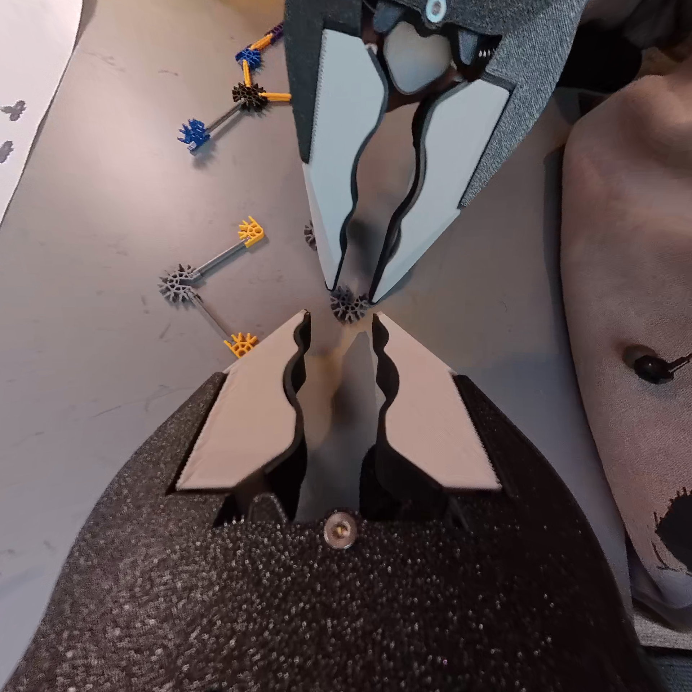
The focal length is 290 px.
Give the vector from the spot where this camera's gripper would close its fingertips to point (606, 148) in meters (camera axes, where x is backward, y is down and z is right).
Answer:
(-0.021, -0.104, 0.156)

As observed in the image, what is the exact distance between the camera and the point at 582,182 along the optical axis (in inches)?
7.26

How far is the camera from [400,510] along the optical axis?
14.3 centimetres

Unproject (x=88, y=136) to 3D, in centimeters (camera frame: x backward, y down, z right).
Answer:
(-17.8, -12.8, -15.8)

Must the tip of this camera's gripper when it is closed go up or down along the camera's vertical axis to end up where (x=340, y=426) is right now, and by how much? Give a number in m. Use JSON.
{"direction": "down", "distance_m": 0.058}

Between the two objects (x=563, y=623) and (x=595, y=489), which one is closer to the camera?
(x=563, y=623)

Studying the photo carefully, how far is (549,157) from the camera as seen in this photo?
0.744 feet

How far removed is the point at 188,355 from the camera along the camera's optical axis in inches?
6.07

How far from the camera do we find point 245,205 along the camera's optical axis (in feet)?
0.595

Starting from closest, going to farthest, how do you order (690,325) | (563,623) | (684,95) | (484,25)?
(563,623), (484,25), (690,325), (684,95)

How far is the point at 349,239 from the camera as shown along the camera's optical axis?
0.185 m

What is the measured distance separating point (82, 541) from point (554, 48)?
0.236 meters

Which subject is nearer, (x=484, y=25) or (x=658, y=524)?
(x=484, y=25)

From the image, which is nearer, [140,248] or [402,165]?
[140,248]

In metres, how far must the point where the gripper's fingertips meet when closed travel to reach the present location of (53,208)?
0.177

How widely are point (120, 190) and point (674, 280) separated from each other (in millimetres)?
295

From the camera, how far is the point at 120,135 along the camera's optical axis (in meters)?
0.181

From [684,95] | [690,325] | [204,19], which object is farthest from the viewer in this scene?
[204,19]

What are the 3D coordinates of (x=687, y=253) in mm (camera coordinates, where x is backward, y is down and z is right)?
(-132, -42, 155)

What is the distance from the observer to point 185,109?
193 millimetres

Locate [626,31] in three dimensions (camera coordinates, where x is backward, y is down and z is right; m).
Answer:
(-0.230, -0.249, 0.222)

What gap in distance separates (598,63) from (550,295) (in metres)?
0.222

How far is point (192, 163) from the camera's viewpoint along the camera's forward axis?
0.184 m

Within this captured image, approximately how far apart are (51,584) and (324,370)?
0.485 feet

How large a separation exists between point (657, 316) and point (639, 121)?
0.114 m

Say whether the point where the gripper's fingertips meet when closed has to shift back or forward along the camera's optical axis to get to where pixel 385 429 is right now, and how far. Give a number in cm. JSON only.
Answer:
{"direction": "back", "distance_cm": 7.7}
